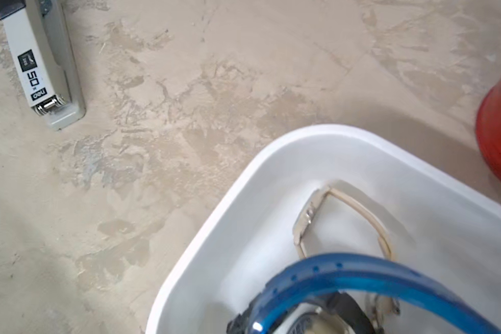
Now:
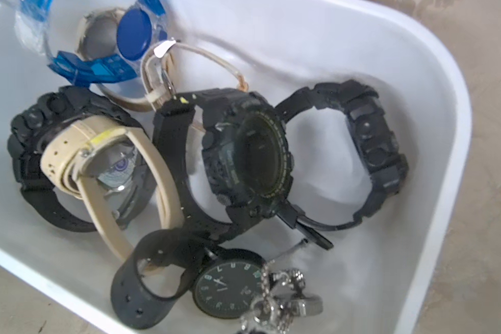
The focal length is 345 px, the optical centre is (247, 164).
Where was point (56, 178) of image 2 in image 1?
out of view
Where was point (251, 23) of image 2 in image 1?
out of view
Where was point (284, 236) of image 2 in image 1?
out of view
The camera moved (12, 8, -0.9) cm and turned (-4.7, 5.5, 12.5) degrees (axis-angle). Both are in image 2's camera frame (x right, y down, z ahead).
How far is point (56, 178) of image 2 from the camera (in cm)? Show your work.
Match in image 1: out of view, so can't triangulate
Estimated depth ≈ 17.8 cm
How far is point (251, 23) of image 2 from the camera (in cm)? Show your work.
Match in image 1: out of view, so can't triangulate
Estimated depth ≈ 19.8 cm
